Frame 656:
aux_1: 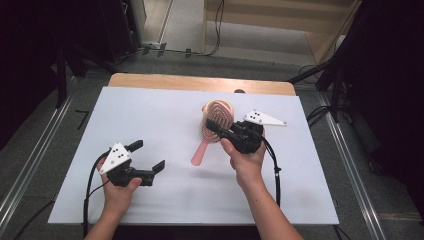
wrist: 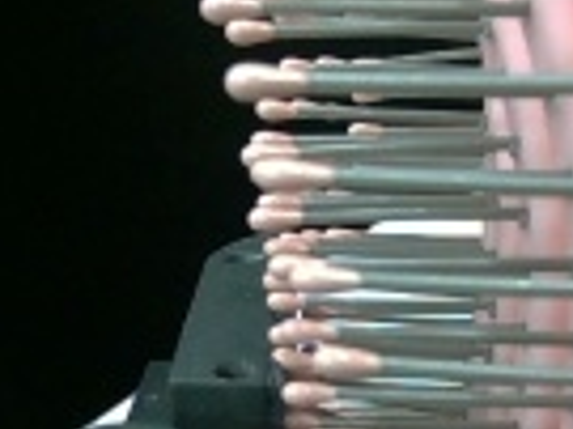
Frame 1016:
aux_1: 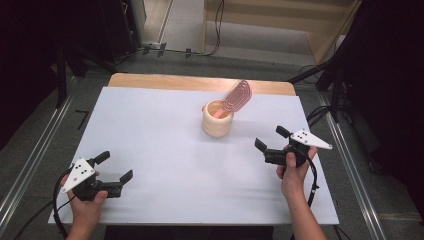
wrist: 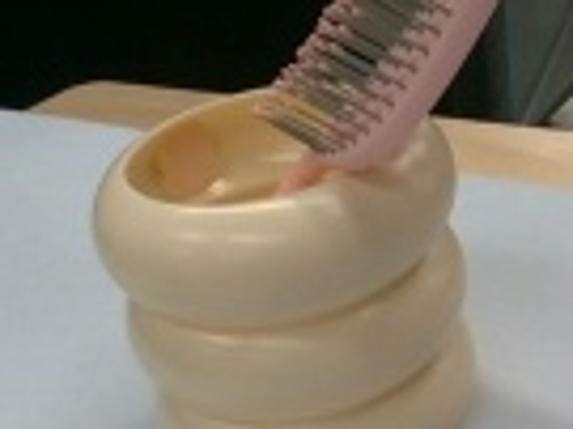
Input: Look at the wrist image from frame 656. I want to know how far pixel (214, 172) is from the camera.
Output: Around 127 cm
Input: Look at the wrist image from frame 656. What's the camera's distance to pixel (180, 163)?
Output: Around 124 cm
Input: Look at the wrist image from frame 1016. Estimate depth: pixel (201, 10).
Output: Around 158 cm
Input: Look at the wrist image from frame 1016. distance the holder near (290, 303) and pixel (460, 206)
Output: Around 20 cm
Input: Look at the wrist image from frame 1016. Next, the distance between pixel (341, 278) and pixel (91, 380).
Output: Around 16 cm
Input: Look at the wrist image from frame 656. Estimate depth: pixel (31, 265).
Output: Around 116 cm
